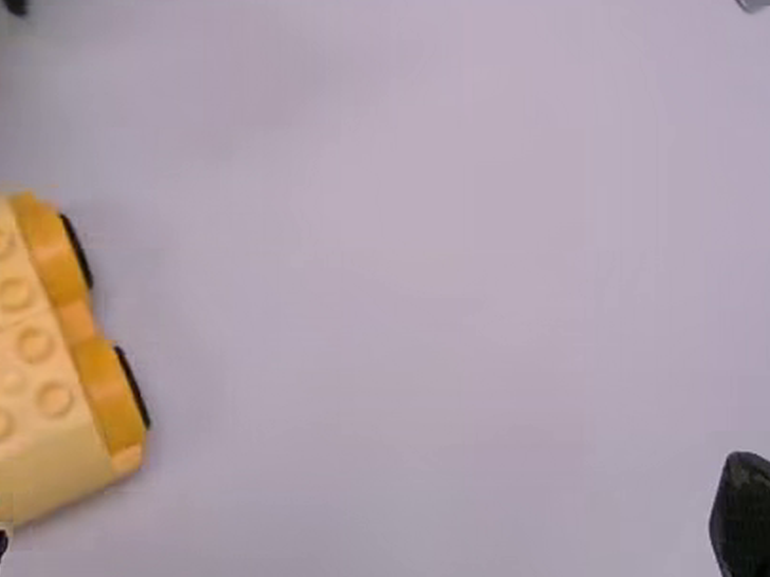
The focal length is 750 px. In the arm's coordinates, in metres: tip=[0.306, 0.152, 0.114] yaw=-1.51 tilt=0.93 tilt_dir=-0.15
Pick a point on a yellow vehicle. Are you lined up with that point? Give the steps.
Yellow vehicle: at (25, 393)
Spot straight below the gripper: (226, 552)
Gap right in the image ≈ -0.059 m
Gap up in the image ≈ 0.037 m
Image right, in the arm's axes = (cos(yaw), sin(yaw)) = (cos(-1.51), sin(-1.51)) = (0.061, -0.998)
Image up, in the arm's axes = (-sin(yaw), cos(yaw)) = (0.998, 0.061)
Move = gap right * image right + gap up * image up = -0.059 * (0.061, -0.998) + 0.037 * (0.998, 0.061) = (0.033, 0.061) m
Target = tip + move = (0.306, 0.152) + (0.033, 0.061) = (0.339, 0.213) m
Length of the move = sqrt(0.033^2 + 0.061^2) = 0.069 m
Lined up (within 0.02 m)? 0.069 >= 0.02, so no
